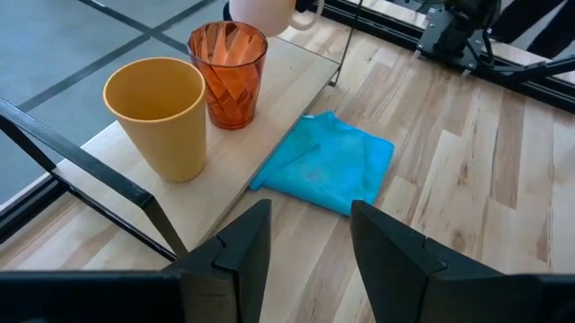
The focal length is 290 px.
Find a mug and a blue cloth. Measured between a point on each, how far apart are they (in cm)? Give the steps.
Mug: at (268, 14), depth ≈ 38.0 cm
Blue cloth: at (326, 166), depth ≈ 41.4 cm
Difference in the image plane ≈ 21.5 cm
Depth difference = 41.4 − 38.0 = 3.4 cm
Total distance = √(difference in the image plane² + depth difference²) = √(21.5² + 3.4²) = 21.8 cm
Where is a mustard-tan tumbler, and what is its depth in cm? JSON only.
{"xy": [154, 90], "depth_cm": 29.4}
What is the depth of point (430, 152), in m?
0.473
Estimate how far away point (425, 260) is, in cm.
6.3
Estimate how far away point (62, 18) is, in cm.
202.1
